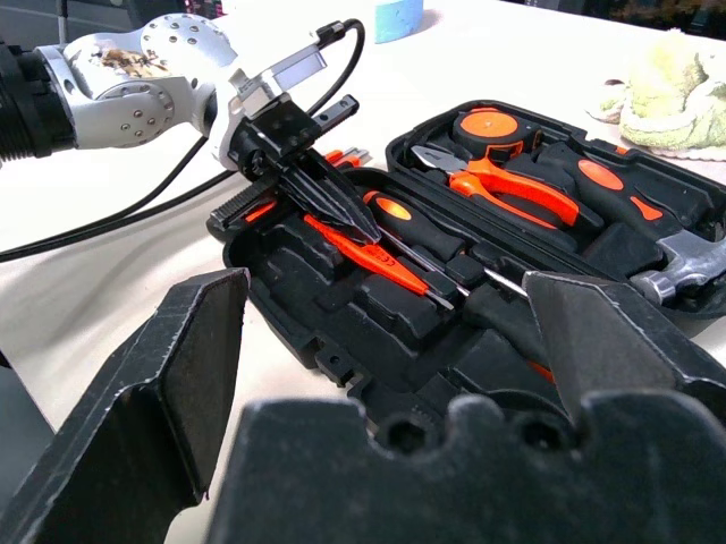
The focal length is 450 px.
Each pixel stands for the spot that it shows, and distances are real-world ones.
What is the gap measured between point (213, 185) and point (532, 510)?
0.363 m

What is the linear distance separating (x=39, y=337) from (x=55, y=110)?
0.135m

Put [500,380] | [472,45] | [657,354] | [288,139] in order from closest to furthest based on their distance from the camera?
[657,354], [500,380], [288,139], [472,45]

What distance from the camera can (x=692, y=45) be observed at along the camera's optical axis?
37.7 centimetres

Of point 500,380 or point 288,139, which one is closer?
point 500,380

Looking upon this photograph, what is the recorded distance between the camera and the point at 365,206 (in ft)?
0.938

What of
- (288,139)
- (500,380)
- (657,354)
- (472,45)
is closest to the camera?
(657,354)

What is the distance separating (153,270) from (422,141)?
8.80 inches

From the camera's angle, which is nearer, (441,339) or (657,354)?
(657,354)

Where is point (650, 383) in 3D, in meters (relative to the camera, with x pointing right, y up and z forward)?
(0.041, -0.016, 0.062)

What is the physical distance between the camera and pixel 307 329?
0.252 meters

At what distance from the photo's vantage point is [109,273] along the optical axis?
12.05 inches

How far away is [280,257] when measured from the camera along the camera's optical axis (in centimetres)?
29.8

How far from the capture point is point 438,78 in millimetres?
497

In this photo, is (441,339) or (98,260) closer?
(441,339)

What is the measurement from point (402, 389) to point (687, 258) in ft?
0.606

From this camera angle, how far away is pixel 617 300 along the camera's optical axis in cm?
7.1

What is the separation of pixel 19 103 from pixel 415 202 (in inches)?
9.18

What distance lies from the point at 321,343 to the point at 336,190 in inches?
4.00

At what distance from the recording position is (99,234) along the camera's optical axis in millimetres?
332

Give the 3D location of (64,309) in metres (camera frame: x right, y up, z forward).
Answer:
(-0.190, -0.025, 0.286)

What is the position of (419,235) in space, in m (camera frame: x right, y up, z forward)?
(0.038, 0.022, 0.286)

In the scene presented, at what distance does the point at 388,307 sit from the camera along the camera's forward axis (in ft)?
0.824
